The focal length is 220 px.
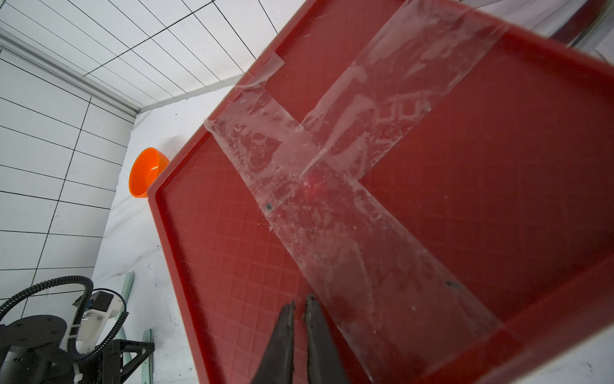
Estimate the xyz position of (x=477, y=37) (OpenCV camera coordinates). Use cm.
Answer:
(7.1, -5.9, 9.1)

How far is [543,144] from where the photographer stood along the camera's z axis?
0.075m

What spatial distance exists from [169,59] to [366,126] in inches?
23.95

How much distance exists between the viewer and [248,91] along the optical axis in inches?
5.68

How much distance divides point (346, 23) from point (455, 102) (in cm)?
7.3

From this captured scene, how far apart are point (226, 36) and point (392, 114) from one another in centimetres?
48.2

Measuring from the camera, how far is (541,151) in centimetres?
7.5

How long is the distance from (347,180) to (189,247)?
3.93 inches

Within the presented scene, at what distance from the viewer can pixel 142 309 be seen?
45.4cm

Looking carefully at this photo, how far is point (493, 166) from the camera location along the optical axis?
0.082 metres

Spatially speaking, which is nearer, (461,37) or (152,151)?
(461,37)

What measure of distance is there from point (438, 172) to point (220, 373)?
0.133 metres

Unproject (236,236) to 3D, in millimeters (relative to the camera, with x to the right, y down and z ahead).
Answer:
(-38, 22, 116)

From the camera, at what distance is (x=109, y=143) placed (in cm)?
66.7

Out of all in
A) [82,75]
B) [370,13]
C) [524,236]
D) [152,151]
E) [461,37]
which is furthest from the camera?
[82,75]

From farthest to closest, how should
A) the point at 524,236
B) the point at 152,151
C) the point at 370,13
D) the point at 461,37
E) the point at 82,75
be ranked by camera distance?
the point at 82,75 > the point at 152,151 > the point at 370,13 > the point at 461,37 > the point at 524,236

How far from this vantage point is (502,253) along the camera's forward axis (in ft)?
0.236

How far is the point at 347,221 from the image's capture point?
97 mm

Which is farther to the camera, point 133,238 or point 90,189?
point 90,189

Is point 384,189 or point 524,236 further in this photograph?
point 384,189

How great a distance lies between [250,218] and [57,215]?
771 mm

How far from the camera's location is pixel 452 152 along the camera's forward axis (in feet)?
0.293

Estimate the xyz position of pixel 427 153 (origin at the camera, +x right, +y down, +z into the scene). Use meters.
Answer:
(0.052, -0.015, 0.094)
